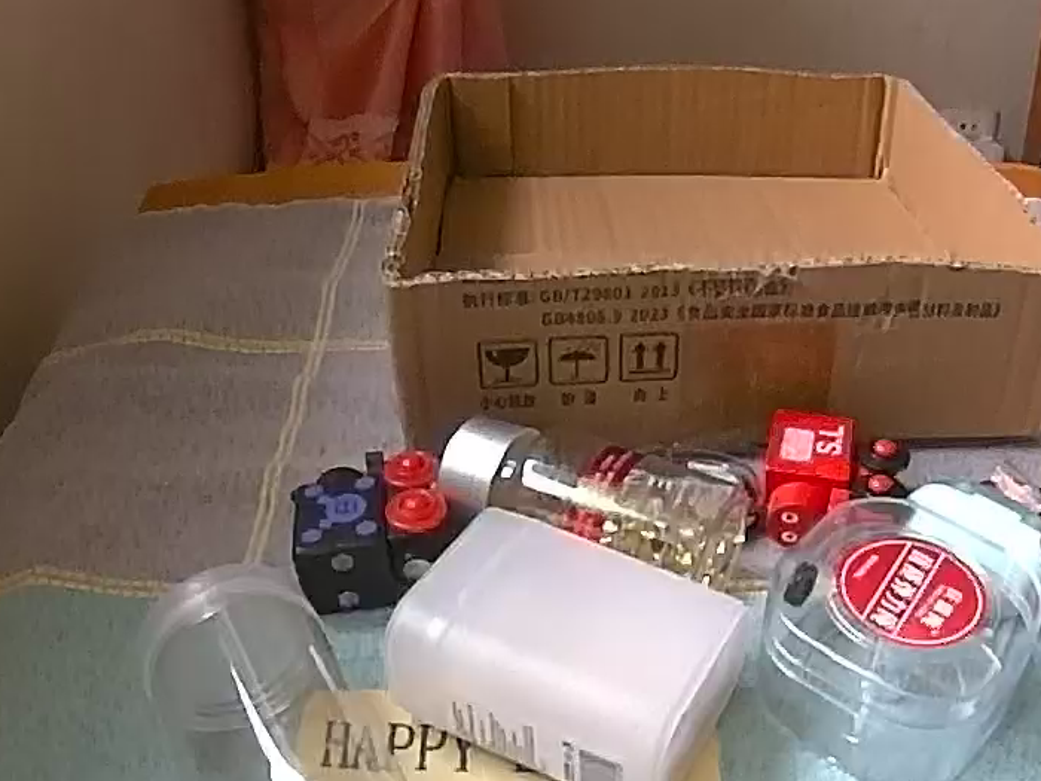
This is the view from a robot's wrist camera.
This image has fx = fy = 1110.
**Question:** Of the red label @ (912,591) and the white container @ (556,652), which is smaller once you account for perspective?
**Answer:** the red label

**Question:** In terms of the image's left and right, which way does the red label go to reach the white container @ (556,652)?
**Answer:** left

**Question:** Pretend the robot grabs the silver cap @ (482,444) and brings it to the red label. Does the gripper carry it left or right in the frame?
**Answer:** right

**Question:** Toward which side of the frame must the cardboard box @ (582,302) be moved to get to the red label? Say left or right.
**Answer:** right

